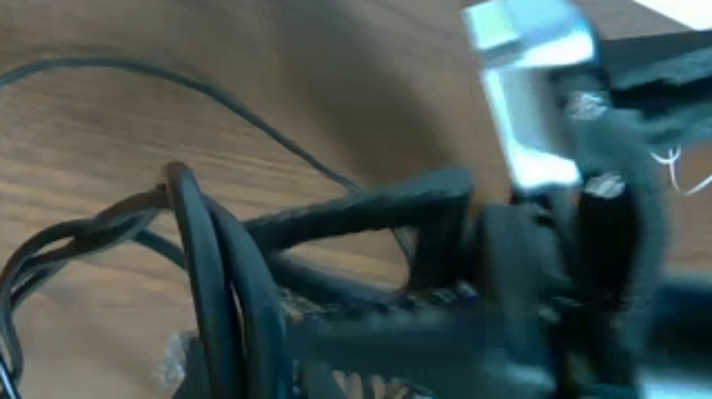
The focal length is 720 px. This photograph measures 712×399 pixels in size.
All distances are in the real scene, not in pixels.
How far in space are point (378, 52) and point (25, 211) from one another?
30.8cm

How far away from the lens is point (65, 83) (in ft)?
1.25

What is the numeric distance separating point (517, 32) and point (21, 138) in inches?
11.22

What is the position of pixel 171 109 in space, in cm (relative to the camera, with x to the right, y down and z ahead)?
(-11.2, -5.5, 42.6)

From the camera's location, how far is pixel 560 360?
0.574 ft

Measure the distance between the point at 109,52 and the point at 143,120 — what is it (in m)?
0.04

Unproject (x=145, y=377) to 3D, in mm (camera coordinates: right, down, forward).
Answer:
(-115, 97, 388)

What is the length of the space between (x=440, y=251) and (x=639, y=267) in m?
0.06

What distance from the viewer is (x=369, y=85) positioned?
1.818 ft

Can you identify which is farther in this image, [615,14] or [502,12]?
[615,14]

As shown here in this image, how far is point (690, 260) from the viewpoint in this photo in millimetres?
873

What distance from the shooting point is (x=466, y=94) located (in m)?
0.64

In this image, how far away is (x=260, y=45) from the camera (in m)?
0.48

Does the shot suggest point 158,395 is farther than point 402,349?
Yes

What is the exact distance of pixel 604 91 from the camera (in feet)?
0.54

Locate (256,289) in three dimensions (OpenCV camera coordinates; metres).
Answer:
(-0.013, 0.011, 0.091)

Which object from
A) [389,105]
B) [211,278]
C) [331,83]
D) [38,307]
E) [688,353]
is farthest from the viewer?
[389,105]

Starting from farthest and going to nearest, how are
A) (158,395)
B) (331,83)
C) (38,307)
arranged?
1. (331,83)
2. (158,395)
3. (38,307)

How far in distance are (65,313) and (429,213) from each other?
227mm

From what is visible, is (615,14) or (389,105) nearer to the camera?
(389,105)

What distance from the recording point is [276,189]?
0.47 metres

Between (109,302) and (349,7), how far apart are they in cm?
29.7

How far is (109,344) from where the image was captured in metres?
0.38
